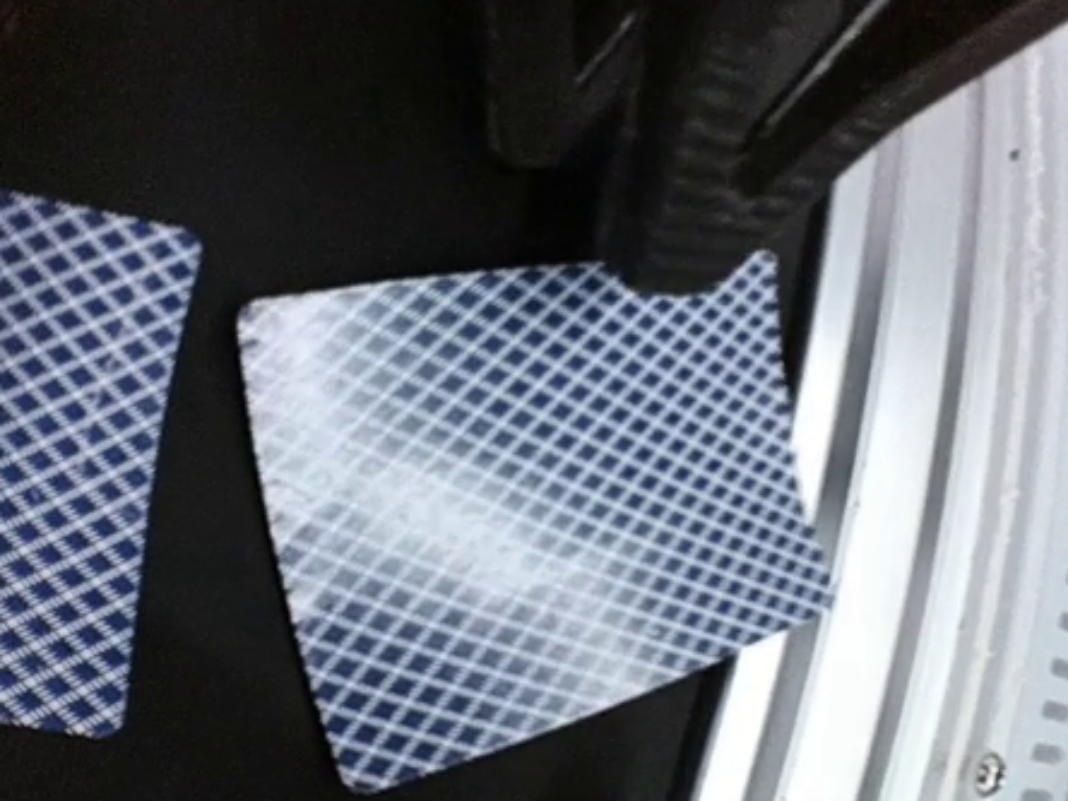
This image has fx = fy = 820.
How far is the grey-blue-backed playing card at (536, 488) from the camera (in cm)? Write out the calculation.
Physical size ≈ 6.3 cm
Endpoints: (499, 274), (576, 717)
Size in pixels = √((576 − 499)² + (717 − 274)²) = 450 px
Distance from the camera = focal length × physical size / size in pixels = 820 × 6.3 / 450 = 11.5 cm
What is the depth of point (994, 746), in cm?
16.2
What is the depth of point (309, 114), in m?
0.10
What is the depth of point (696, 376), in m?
0.13
